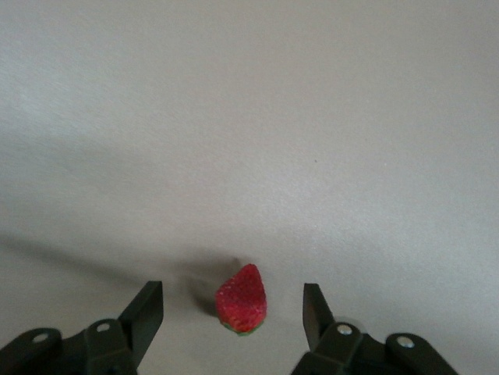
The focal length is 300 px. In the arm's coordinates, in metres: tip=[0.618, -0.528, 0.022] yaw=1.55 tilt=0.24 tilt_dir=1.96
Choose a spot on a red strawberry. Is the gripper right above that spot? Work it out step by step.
Red strawberry: pixel (242, 301)
Spot straight below the gripper: (232, 305)
Error right in the picture ~ 0.005 m
Error up in the picture ~ 0.004 m
Picture right, in the arm's axes = (cos(yaw), sin(yaw)) = (cos(1.55), sin(1.55)) = (0.021, 1.000)
Picture up, in the arm's axes = (-sin(yaw), cos(yaw)) = (-1.000, 0.021)
Move = error right * picture right + error up * picture up = 0.005 * (0.021, 1.000) + 0.004 * (-1.000, 0.021) = (-0.004, 0.005) m
Target = tip + move = (0.618, -0.528) + (-0.004, 0.005) = (0.614, -0.523) m
Length of the move = sqrt((-0.004)**2 + 0.005**2) = 0.006 m
Lined up (within 0.02 m)? 0.006 < 0.02, so yes
